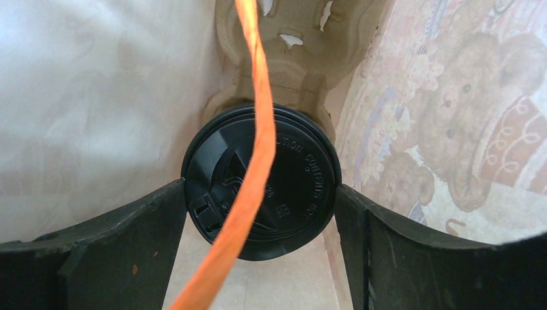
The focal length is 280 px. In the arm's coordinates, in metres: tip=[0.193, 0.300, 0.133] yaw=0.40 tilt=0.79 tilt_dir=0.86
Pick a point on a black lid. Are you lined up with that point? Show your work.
Black lid: at (295, 212)
Going straight down, the gripper lands at: (259, 186)
Error right in the image ≈ 0.004 m
Error up in the image ≈ -0.005 m
Image right, in the arm's axes = (cos(yaw), sin(yaw)) = (cos(0.40), sin(0.40)) = (0.921, 0.389)
Image up, in the arm's axes = (-sin(yaw), cos(yaw)) = (-0.389, 0.921)
Move = error right × image right + error up × image up = 0.004 × (0.921, 0.389) + (-0.005) × (-0.389, 0.921) = (0.006, -0.003) m
Goal = tip + move = (0.193, 0.300) + (0.006, -0.003) = (0.199, 0.297) m
Length of the move = √(0.006² + (-0.003)²) = 0.007 m
Lined up (within 0.02 m)? 0.007 < 0.02, so yes
